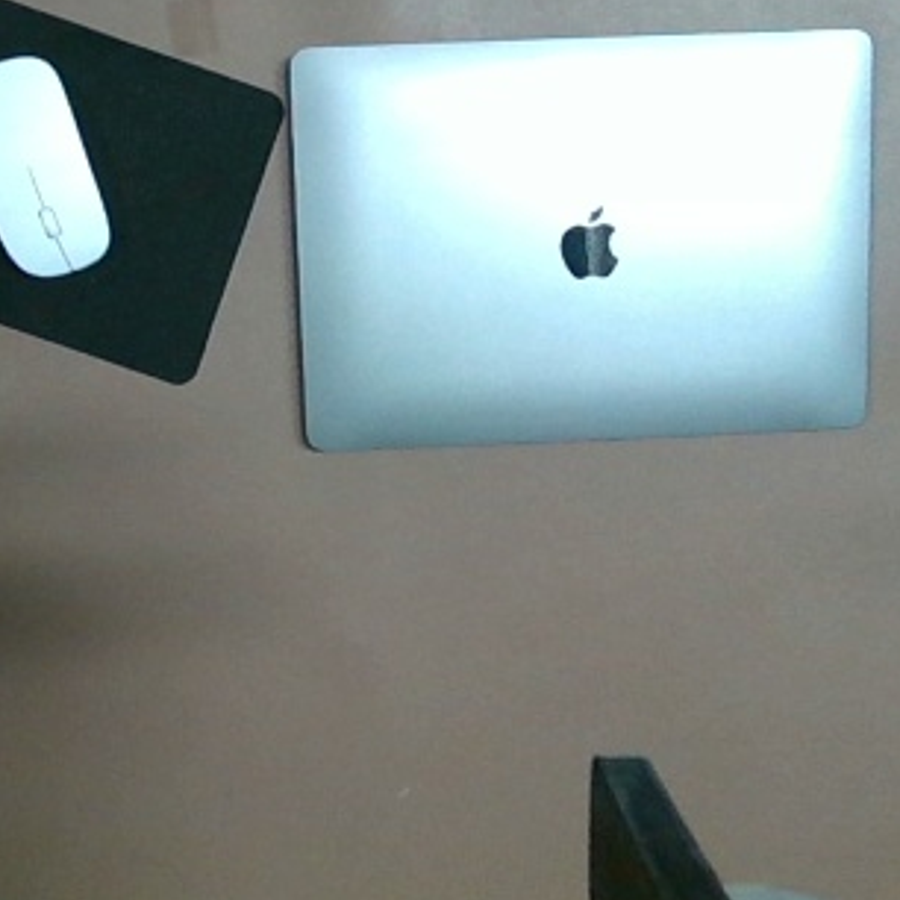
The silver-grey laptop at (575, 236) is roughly 21.0 centimetres across.
